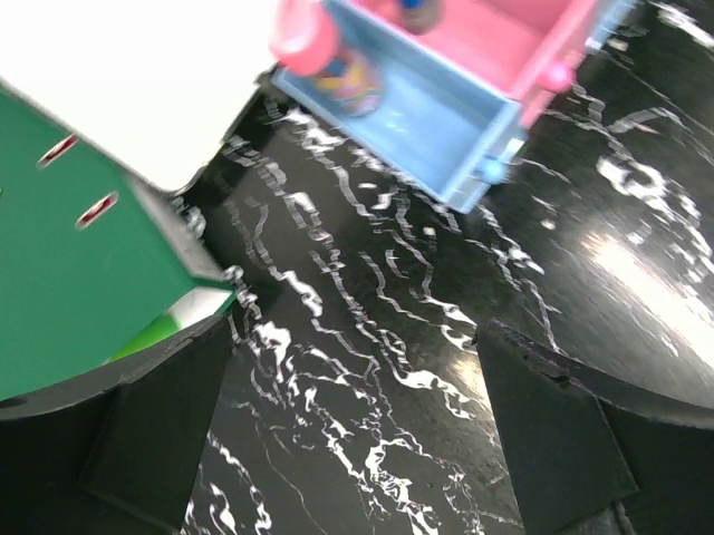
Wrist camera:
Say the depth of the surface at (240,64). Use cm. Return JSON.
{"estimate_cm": 38.0}
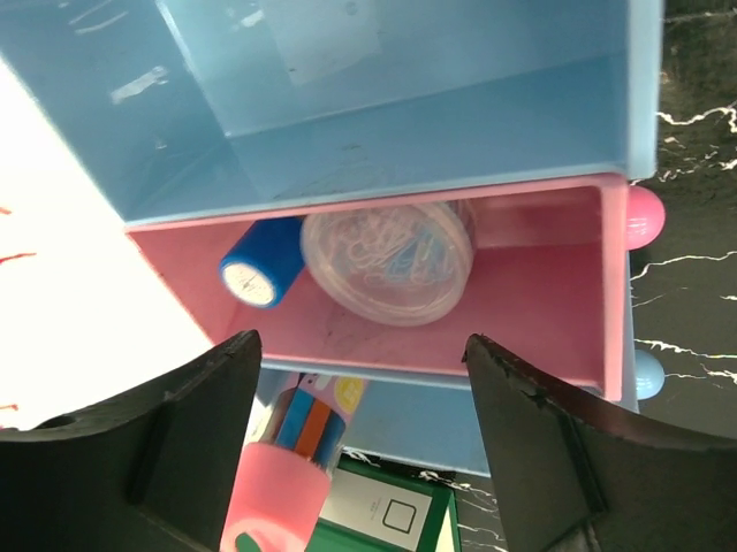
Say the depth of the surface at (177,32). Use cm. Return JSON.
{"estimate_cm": 17.9}
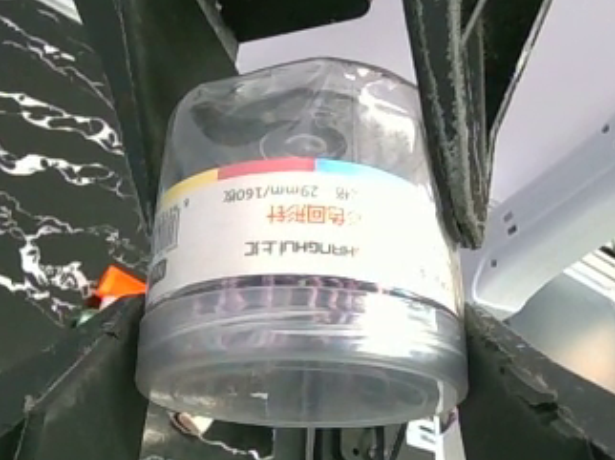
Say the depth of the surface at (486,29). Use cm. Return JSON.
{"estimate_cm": 16.9}
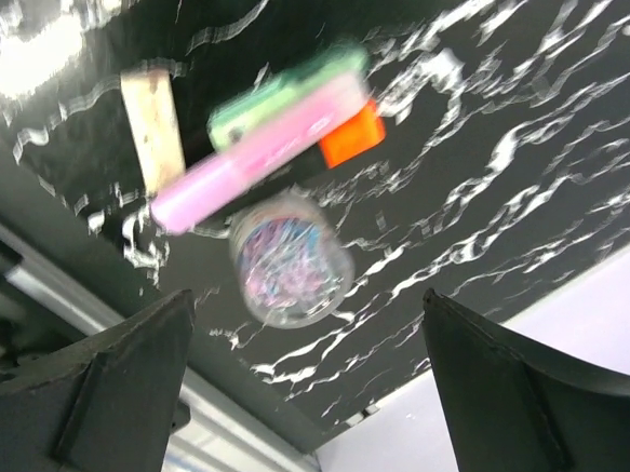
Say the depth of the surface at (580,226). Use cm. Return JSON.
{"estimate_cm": 35.7}
